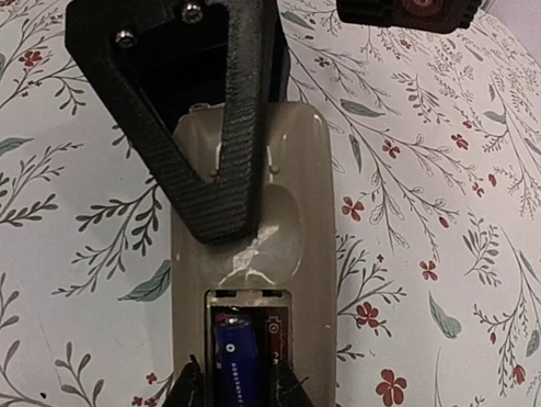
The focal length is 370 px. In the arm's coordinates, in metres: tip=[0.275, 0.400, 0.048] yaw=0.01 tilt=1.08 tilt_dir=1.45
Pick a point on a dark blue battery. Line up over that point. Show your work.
Dark blue battery: at (240, 368)
Where the gripper would land: (235, 375)
Gap right in the picture ≈ -0.001 m
Gap up in the picture ≈ 0.001 m
Picture right, in the arm's axes = (cos(yaw), sin(yaw)) = (cos(0.01), sin(0.01)) = (1.000, 0.010)
Picture up, in the arm's axes = (-sin(yaw), cos(yaw)) = (-0.010, 1.000)
Move = gap right · picture right + gap up · picture up = -0.001 · (1.000, 0.010) + 0.001 · (-0.010, 1.000) = (-0.001, 0.001) m
New position = tip + move = (0.275, 0.400) + (-0.001, 0.001) = (0.274, 0.401) m
Length of the move = √((-0.001)² + 0.001²) = 0.001 m
Already lined up (within 0.02 m)? 0.001 < 0.02, so yes
